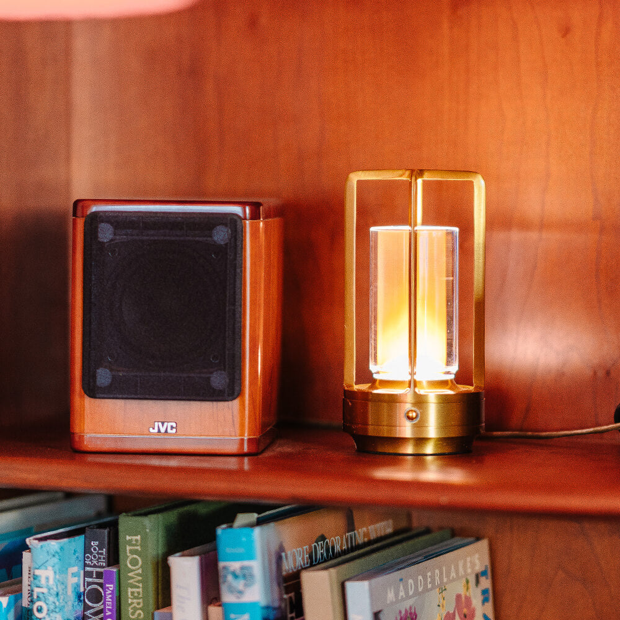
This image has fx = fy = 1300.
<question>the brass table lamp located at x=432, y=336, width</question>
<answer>About 3.8 in.</answer>
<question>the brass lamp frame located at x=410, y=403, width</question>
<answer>About 3.8 in.</answer>
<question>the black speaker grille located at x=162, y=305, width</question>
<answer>About 4.4 in.</answer>
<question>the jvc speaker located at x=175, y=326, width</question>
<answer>About 5.8 in.</answer>
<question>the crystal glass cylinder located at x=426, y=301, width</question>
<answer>About 2.5 in.</answer>
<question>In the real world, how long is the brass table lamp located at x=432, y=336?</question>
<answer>About 8.0 in.</answer>
